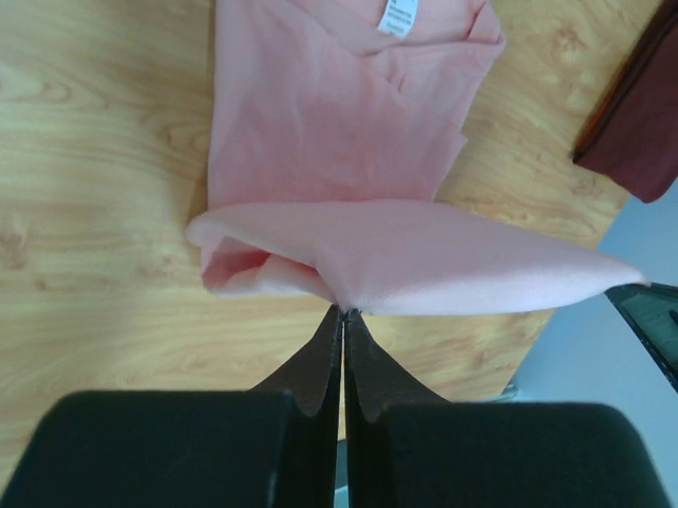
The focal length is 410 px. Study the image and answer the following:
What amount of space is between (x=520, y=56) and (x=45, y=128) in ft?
1.272

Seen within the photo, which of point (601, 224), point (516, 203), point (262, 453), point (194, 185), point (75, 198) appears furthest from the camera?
point (601, 224)

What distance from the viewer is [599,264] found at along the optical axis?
244 millimetres

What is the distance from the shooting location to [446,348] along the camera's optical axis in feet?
2.002

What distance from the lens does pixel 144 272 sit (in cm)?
30.2

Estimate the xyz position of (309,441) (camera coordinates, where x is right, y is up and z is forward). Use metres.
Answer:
(-0.004, -0.021, 0.047)

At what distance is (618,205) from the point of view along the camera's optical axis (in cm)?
66.5

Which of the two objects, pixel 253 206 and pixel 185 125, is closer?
pixel 185 125

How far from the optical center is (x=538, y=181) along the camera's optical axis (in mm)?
510

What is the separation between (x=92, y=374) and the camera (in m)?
0.322

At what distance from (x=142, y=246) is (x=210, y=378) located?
159 mm

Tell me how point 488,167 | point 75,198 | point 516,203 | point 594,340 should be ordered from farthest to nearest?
1. point 594,340
2. point 516,203
3. point 488,167
4. point 75,198

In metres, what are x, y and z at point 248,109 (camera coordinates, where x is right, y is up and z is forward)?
(-0.067, 0.101, 0.281)

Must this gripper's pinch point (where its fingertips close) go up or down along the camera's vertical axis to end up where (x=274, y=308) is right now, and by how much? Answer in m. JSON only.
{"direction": "down", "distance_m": 0.028}

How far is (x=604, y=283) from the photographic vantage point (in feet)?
0.805

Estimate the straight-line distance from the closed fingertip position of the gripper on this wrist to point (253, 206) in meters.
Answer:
0.169

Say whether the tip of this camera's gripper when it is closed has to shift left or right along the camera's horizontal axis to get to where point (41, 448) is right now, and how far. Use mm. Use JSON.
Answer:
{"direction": "left", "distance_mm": 22}

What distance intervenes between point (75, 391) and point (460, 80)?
1.351ft

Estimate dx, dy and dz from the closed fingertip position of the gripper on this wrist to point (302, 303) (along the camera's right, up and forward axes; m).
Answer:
(-0.042, -0.025, 0.255)

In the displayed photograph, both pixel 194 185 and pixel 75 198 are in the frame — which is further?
pixel 194 185

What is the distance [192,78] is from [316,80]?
0.086m

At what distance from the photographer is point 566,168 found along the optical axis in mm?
528

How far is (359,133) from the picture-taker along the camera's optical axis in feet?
1.109

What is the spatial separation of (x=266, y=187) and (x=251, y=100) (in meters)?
0.066

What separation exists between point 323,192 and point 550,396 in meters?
0.720

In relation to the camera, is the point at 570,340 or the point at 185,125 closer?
the point at 185,125

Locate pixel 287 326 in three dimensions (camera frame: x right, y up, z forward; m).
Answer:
(-0.058, -0.069, 0.410)
